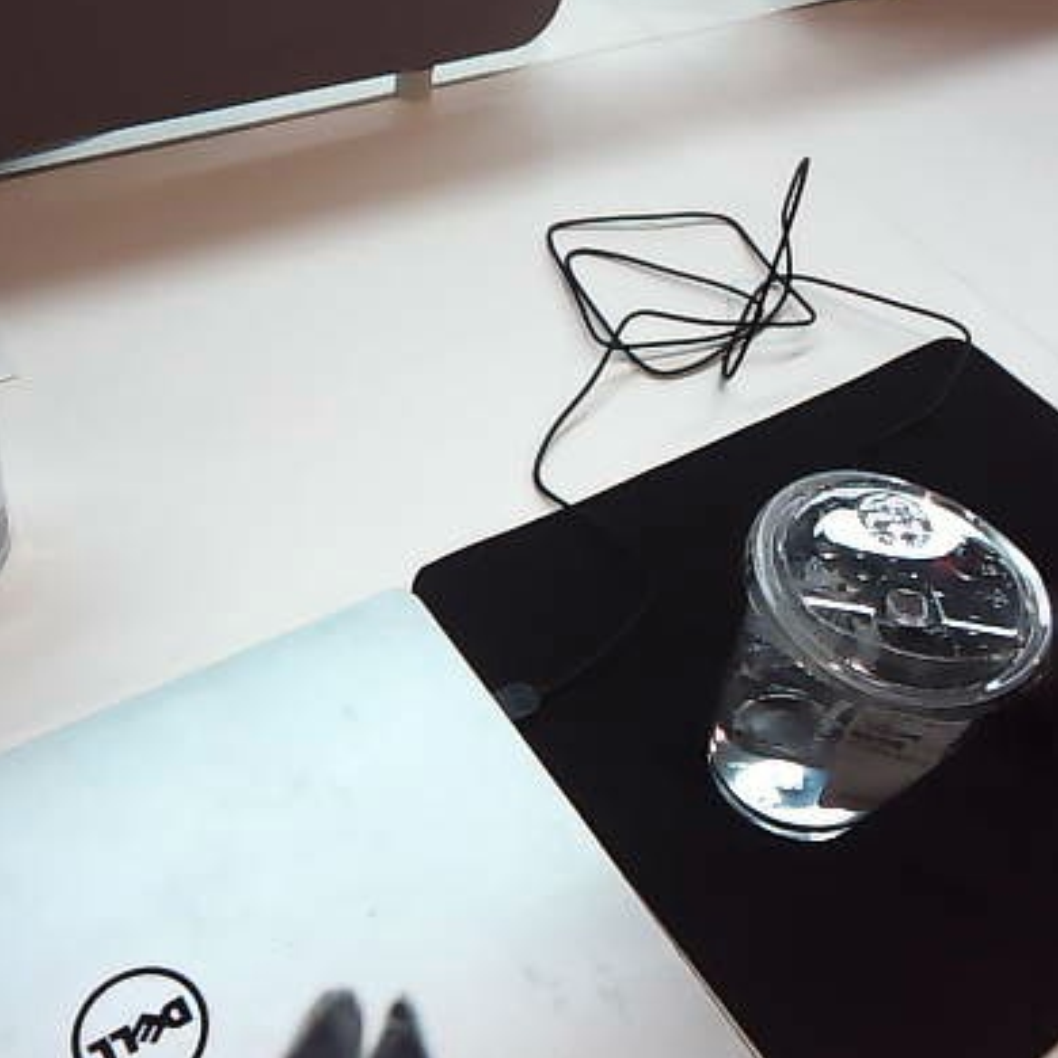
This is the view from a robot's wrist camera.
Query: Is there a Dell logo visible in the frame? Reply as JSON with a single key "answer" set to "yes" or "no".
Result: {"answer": "yes"}
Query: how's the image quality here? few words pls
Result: Bright, a bit soft and grainy
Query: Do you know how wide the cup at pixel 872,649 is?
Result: It's about 5.1 inches across.
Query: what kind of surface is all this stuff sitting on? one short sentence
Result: It's on a white desk or tabletop, with a black mat covering part of it.
